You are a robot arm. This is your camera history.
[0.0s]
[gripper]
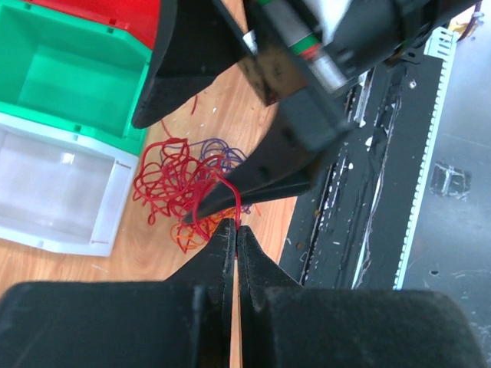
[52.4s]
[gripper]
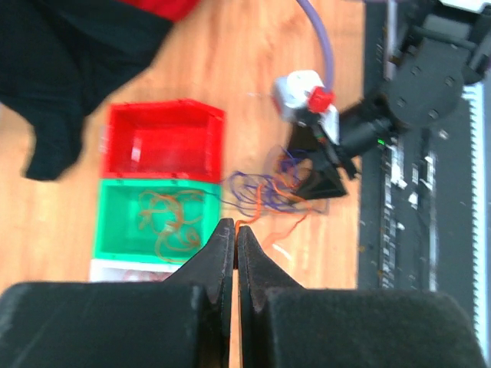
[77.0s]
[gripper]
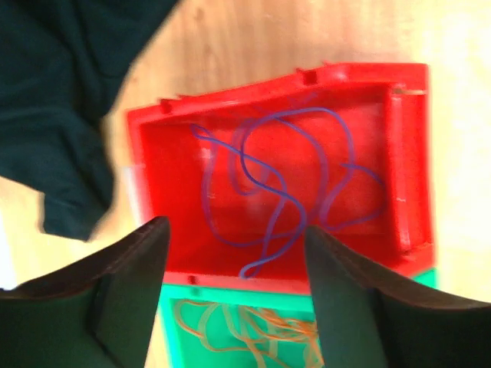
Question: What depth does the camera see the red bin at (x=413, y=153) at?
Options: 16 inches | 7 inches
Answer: 7 inches

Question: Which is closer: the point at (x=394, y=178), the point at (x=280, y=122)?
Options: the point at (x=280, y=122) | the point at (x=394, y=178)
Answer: the point at (x=394, y=178)

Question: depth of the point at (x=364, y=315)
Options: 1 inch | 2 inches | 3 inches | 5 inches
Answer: 3 inches

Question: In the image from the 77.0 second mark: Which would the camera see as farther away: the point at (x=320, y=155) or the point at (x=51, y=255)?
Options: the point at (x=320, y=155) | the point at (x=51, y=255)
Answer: the point at (x=51, y=255)

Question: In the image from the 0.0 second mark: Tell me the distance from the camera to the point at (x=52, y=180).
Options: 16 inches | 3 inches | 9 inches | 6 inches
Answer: 16 inches

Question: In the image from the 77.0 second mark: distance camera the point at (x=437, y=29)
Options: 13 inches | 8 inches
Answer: 8 inches

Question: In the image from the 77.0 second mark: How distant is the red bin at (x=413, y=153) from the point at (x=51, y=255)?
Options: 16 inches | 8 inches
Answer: 16 inches

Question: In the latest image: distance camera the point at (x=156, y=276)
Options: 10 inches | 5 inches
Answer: 5 inches

